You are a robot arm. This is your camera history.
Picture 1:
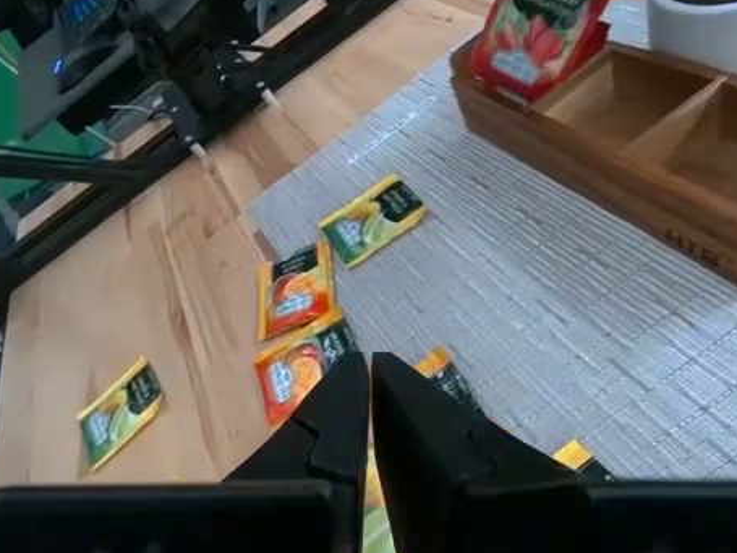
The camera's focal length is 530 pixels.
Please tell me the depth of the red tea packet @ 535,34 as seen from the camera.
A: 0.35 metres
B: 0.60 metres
A
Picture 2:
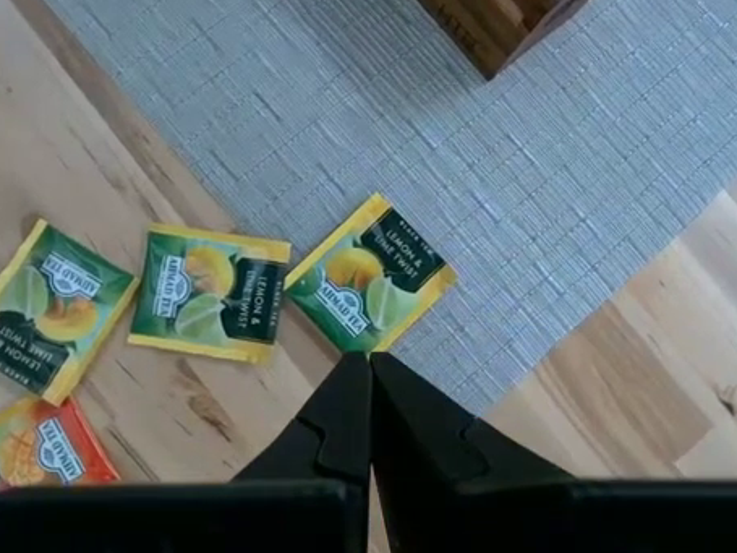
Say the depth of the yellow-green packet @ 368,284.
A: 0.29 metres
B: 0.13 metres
A
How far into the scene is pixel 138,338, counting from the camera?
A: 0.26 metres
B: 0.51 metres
A
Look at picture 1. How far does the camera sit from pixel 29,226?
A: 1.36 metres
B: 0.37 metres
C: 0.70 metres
C
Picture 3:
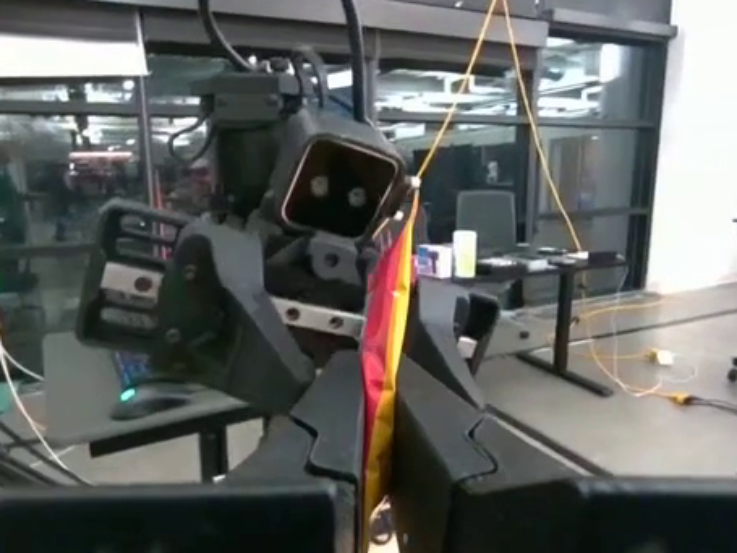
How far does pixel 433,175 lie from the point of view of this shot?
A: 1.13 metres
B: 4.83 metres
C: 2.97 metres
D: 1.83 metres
B
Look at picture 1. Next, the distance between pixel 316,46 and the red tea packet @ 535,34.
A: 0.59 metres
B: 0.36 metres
B
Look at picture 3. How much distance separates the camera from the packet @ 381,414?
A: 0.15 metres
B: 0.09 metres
B
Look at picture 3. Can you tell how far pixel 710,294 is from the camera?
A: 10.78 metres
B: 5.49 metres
B
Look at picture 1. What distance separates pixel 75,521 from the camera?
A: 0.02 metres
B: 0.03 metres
B
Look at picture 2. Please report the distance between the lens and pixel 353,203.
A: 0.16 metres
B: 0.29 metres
B
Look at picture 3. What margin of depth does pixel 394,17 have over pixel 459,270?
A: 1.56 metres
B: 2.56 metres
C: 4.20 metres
A
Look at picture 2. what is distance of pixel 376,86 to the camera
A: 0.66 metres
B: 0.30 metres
B
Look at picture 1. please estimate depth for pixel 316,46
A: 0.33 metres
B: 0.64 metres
B
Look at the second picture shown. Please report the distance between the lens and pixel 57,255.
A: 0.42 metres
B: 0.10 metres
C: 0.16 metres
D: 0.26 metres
D
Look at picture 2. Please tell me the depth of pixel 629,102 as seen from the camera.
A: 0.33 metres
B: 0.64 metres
A
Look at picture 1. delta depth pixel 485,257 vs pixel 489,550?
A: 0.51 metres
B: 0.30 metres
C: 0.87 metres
B
